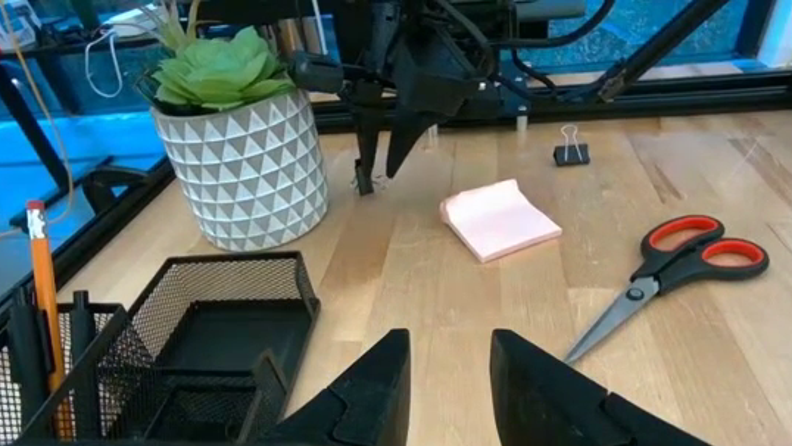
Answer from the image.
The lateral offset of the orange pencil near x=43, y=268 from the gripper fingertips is eighteen centimetres left.
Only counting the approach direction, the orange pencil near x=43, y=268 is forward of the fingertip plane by eleven centimetres.
